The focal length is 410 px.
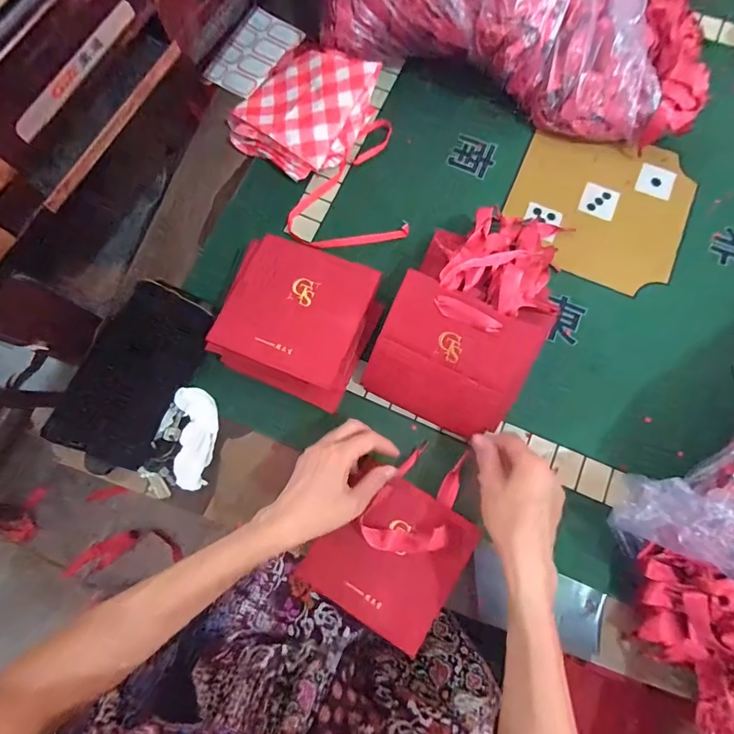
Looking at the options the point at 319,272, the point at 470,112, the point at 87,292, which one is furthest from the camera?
the point at 470,112

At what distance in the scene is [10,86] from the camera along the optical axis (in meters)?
0.296

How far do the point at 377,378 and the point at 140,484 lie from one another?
28.4cm

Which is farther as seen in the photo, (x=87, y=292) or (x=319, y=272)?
(x=87, y=292)

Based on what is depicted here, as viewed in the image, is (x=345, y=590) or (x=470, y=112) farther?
(x=470, y=112)

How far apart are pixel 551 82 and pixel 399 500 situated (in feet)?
1.709

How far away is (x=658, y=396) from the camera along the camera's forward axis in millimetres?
459

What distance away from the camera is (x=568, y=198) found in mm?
526

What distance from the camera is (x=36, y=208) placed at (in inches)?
13.80

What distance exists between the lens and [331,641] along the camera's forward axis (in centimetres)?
44.7

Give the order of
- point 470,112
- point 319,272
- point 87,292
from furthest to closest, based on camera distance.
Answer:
1. point 470,112
2. point 87,292
3. point 319,272

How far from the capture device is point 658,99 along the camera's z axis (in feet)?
1.568

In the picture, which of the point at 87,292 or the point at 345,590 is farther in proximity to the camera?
the point at 87,292

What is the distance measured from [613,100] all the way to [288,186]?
40.3 cm

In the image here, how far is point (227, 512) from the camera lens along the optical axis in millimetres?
448

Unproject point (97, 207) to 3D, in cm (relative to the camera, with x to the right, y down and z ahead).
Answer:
(-30.0, -17.8, 46.1)

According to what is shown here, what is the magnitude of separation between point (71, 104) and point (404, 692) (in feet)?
2.149

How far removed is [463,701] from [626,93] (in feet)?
2.333

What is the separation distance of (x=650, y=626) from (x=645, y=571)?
2.05 inches

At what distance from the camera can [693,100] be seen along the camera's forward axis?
492mm

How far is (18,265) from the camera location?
399mm

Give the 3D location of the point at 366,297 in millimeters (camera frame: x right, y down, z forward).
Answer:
(0, -73, 436)

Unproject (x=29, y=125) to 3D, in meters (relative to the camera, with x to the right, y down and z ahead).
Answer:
(-0.260, -0.186, 0.319)
